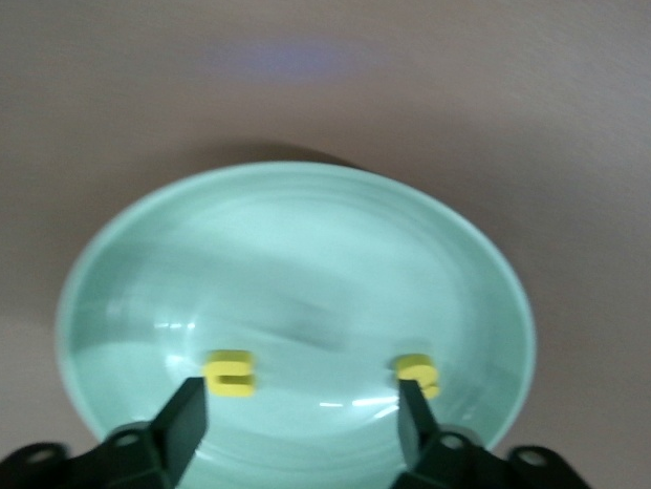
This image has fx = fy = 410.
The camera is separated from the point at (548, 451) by 4.0 in.
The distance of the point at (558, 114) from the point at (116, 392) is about 8.8 in.
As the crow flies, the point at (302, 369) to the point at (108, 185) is 4.7 in.
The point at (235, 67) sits 5.6 in from the camera.
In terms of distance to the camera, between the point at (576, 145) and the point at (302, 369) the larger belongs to the point at (302, 369).
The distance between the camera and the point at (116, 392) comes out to 7.5 in.
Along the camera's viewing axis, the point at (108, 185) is 6.4 in out.
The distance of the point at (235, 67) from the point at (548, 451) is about 6.0 in.
